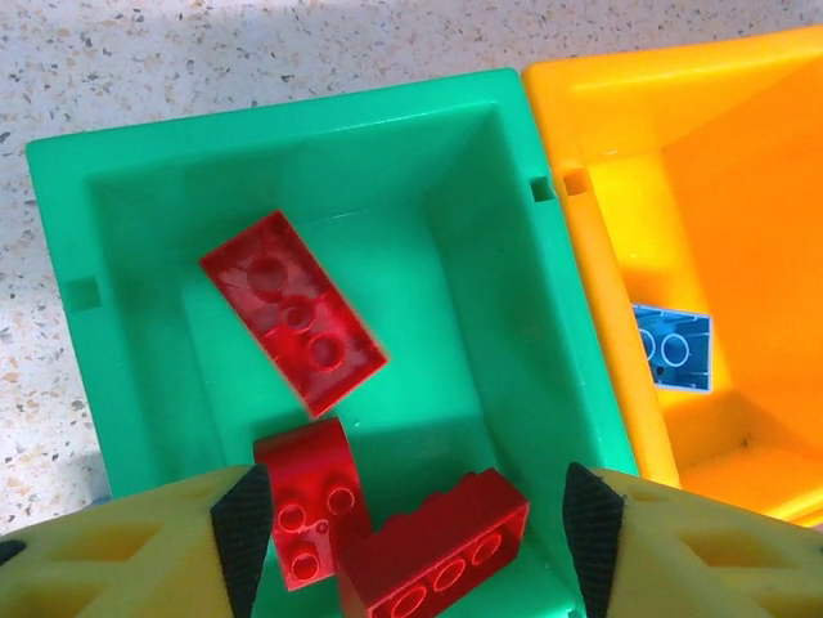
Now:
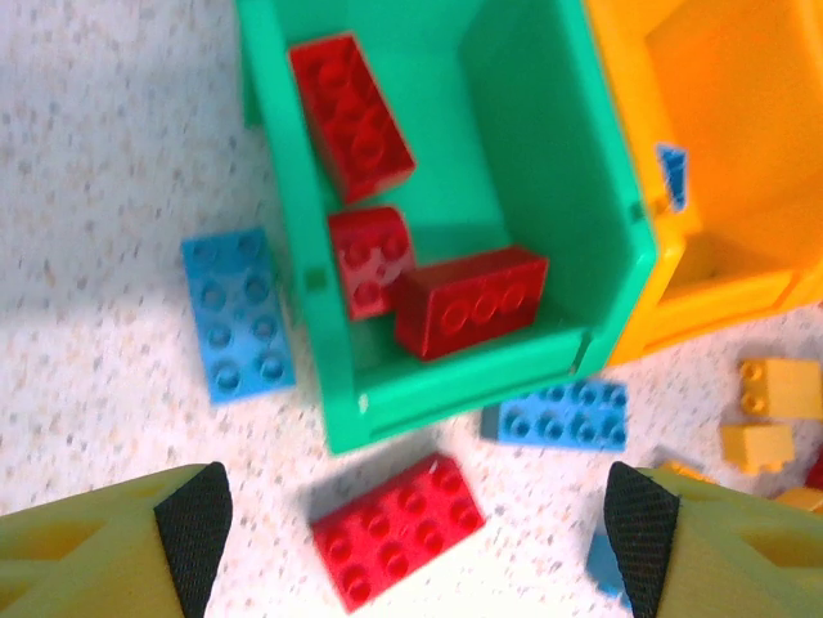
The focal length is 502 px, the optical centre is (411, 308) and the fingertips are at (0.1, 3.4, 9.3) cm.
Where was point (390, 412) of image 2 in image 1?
out of view
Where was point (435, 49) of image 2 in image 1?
[398, 205]
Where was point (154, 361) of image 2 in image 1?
out of view
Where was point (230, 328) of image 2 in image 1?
out of view
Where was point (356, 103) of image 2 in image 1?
[300, 298]
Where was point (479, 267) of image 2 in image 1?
[441, 524]
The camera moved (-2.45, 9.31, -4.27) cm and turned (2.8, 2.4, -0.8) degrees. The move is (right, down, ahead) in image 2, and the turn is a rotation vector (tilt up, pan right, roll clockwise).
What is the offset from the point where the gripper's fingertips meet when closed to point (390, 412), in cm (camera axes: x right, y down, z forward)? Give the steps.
In image 1: out of view, so can't triangulate
Estimated depth ≈ 18.2 cm
Right of the camera = (x − centre x) × depth ÷ focal length = (390 − 411) × 18.2 ÷ 502 = -0.8 cm
Down from the camera = (y − centre y) × depth ÷ focal length = (412 − 308) × 18.2 ÷ 502 = 3.8 cm
From the fingertips = (right, down, depth) − fingertips = (-0.8, 3.8, 18.2) − (0.1, 3.4, 9.3) = (-0.9, 0.4, 8.9) cm
Would closing now pinch that exact spot? no
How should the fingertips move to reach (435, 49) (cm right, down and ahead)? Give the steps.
In image 1: (398, 205)
Lens distortion: small
With the camera's turn undone = (398, 205) rotated by (-2.8, -2.4, 0.8) degrees = (378, 230)
Shift in y = 230 − 49 = 181 px
Pixels from centre = 230 − 308 = -78 px
Depth = (focal length × move down − pixels from centre × move ahead) ÷ shift = (502 × 9.31 − (-78) × (-4.27)) ÷ 181 = (4673.62 − 333.06) ÷ 181 = 4340.56 ÷ 181 = 24.0 cm
Right of the camera = (x − centre x) × depth ÷ focal length = (435 − 411) × 24.0 ÷ 502 = 1.1 cm
Down from the camera = (y − centre y) × depth ÷ focal length = (49 − 308) × 24.0 ÷ 502 = -12.4 cm
From the fingertips = (right, down, depth) − fingertips = (1.1, -12.4, 24.0) − (0.1, 3.4, 9.3) = (1.0, -15.8, 14.7) cm
Would closing now pinch that exact spot? no
